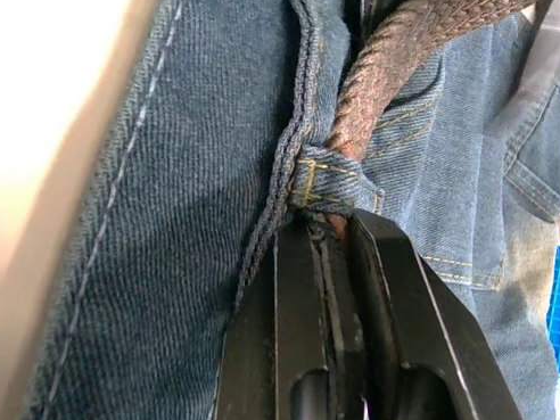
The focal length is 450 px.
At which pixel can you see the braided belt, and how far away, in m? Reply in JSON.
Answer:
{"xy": [413, 19], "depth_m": 0.101}

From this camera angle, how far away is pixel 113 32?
77 mm

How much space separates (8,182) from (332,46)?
0.067 metres

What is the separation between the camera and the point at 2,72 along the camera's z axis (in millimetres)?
68

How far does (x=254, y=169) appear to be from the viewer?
9.1cm

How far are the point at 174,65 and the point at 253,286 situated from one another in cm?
4.1

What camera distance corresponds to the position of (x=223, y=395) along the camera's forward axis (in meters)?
0.057

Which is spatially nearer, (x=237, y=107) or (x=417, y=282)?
(x=417, y=282)

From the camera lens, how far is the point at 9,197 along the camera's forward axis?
0.070 meters

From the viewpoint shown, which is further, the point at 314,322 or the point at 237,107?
the point at 237,107

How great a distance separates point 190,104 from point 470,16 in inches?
2.94

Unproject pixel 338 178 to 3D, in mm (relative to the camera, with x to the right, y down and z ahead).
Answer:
(12, -6, 90)

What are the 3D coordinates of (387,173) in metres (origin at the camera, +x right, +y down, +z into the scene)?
(0.030, -0.010, 0.122)

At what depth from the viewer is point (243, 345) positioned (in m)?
0.062

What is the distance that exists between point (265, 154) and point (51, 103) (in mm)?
40

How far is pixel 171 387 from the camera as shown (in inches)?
3.21

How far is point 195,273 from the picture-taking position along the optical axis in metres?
0.085
